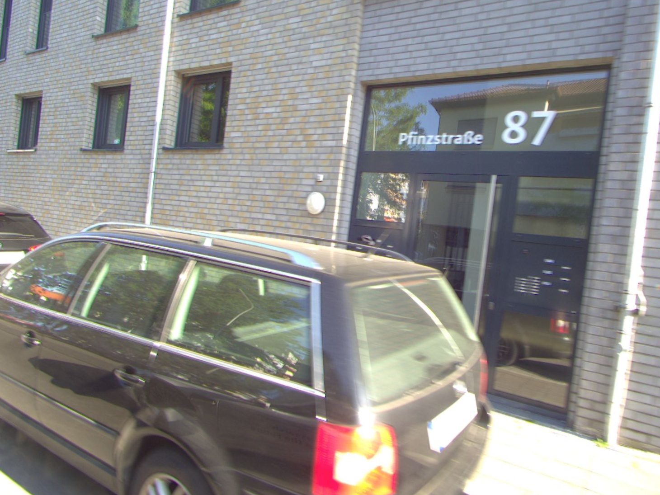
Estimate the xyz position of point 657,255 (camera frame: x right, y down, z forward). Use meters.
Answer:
(2.82, 0.06, 3.59)

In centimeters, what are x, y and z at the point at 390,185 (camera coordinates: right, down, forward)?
(95, -93, 689)

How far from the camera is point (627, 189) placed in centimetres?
376

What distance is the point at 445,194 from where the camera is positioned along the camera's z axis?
8499 mm

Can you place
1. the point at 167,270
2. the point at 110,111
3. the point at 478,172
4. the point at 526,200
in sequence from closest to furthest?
the point at 167,270 < the point at 478,172 < the point at 526,200 < the point at 110,111

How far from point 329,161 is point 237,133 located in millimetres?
1783

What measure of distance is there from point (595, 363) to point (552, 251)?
1093 millimetres

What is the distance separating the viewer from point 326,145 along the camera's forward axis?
575 centimetres

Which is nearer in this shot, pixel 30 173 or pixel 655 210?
pixel 655 210

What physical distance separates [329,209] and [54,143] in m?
7.31

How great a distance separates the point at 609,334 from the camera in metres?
3.77

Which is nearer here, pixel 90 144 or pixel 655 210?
pixel 655 210

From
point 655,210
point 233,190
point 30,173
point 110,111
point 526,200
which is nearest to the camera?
point 655,210

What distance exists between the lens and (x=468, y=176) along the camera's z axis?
190 inches

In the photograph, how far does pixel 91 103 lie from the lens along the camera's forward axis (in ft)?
30.6

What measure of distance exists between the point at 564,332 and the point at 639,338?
2209mm

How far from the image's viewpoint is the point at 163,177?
25.2 feet

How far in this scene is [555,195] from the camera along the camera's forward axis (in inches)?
231

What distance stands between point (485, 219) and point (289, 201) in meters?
2.82

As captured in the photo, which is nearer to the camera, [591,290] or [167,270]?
[167,270]

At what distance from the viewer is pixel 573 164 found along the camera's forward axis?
168 inches

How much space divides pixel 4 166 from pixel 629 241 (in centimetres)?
1285

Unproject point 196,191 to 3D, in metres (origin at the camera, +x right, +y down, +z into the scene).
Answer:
(-2.05, -0.84, 7.20)
